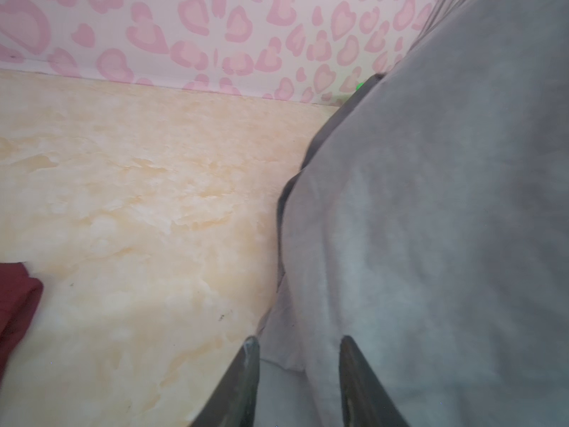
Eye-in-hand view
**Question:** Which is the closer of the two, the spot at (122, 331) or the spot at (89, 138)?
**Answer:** spot at (122, 331)

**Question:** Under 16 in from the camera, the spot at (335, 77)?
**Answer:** no

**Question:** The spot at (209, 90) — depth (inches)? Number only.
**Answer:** 23.0

